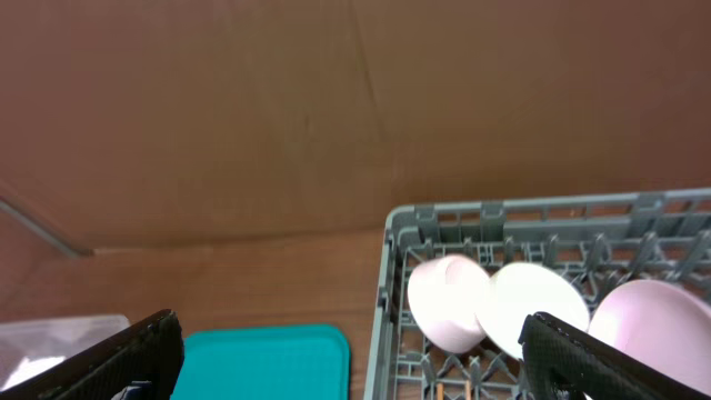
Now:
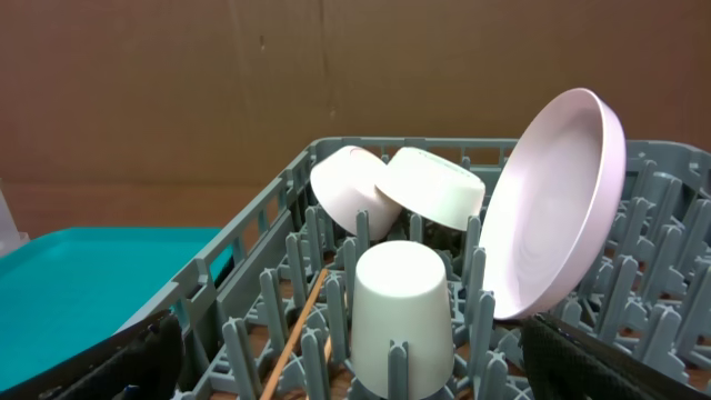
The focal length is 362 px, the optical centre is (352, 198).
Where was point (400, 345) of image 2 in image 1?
out of view
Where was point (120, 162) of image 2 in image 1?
[193, 228]
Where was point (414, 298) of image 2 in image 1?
out of view
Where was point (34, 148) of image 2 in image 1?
[112, 227]
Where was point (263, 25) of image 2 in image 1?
[306, 107]
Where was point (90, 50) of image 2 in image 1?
[132, 151]
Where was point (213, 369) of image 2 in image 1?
out of view
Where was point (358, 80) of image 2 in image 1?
[419, 141]
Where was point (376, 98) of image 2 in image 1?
[440, 153]
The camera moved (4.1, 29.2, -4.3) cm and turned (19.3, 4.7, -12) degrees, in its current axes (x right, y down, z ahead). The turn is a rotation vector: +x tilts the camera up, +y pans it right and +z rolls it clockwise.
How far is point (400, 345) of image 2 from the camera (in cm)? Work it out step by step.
Match in image 1: out of view, so can't triangulate
Depth by eye ~ 19.9 cm
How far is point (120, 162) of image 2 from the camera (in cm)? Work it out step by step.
Match in image 1: (193, 228)
Lens distortion: small
Without the rotation = (193, 228) rotated by (-19.3, -4.7, 12) degrees = (126, 320)
Disparity in y = 320 - 162 = 158 px
Pixels from centre = 320 - 198 = 122 px
Depth = (focal length * move down - pixels from centre * move ahead) / disparity = (362 * 29.2 - 122 * (-4.3)) / 158 = (10570.4 - (-524.6)) / 158 = 11095 / 158 = 70.2 cm
